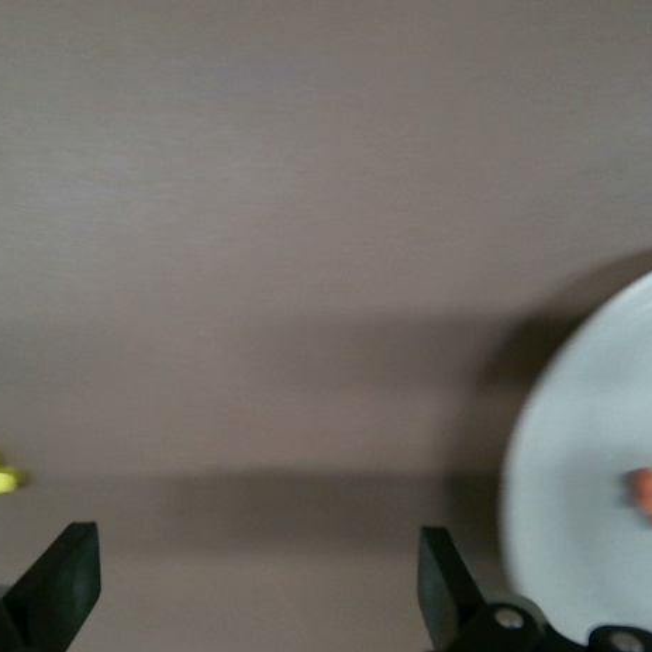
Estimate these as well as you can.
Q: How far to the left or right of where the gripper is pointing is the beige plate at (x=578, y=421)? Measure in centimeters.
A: 12.2 cm to the right to line up with the beige plate at (x=578, y=421).
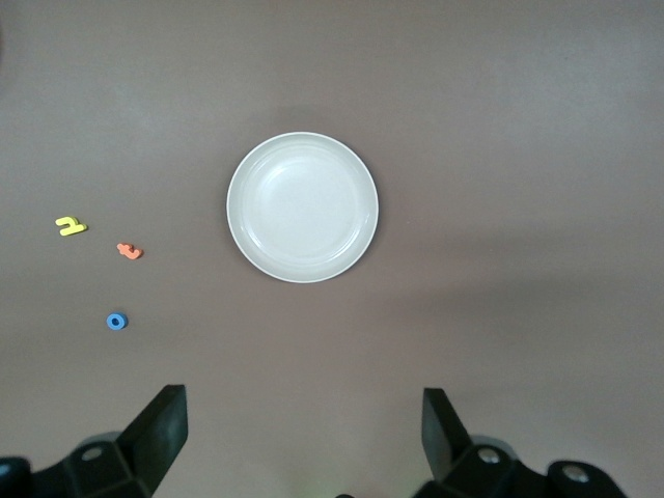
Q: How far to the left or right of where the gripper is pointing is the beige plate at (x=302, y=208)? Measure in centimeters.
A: 2.9 cm to the left to line up with the beige plate at (x=302, y=208).
